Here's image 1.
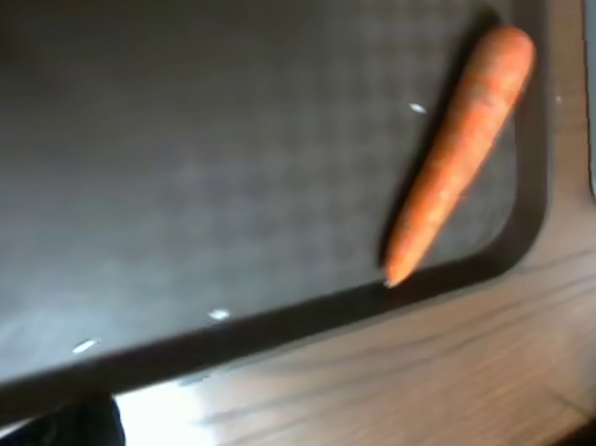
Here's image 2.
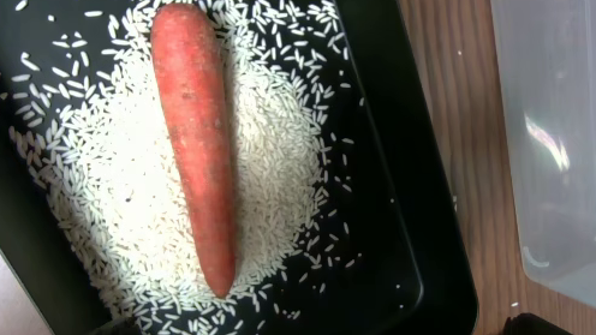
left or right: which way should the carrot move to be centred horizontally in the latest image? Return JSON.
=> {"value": "right"}
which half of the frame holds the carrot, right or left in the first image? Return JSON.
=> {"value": "right"}
